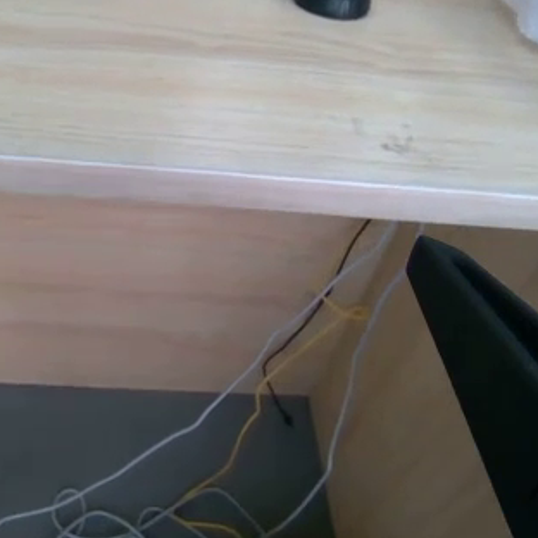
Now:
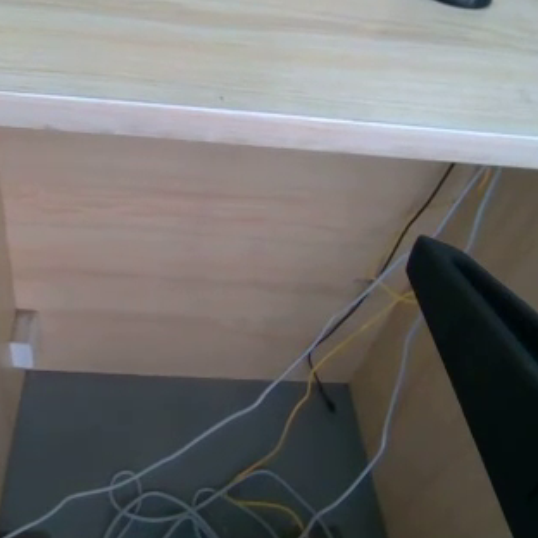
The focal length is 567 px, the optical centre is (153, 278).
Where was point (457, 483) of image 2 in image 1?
[401, 509]
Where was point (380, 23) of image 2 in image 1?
[222, 39]
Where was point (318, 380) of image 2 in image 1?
[273, 392]
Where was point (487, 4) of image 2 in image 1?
[361, 15]
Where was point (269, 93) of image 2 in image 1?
[35, 131]
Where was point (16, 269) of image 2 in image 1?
out of view
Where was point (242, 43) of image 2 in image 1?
[38, 67]
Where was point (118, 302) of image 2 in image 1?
[59, 315]
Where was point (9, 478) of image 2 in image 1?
out of view
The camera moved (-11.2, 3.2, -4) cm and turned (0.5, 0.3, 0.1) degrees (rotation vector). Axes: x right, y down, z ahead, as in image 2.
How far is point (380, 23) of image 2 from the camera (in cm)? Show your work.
In image 1: (222, 39)
Lens distortion: small
Without the rotation = (222, 39) rotated by (-0.5, -0.3, -0.1) degrees = (218, 45)
Parallax in x = 218 - 380 = -162 px
Pixels from centre = 218 - 153 = 65 px
Depth = (focal length × move right - pixels from centre × move ahead) / parallax = (567 × (-11.2) - 65 × (-4)) / (-162) = (-6350.4 - (-260)) / (-162) = -6090.4 / (-162) = 37.6 cm
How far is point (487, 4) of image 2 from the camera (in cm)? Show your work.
In image 1: (361, 15)
Lens distortion: too large to triangulate
Estimated depth ≈ 41.1 cm
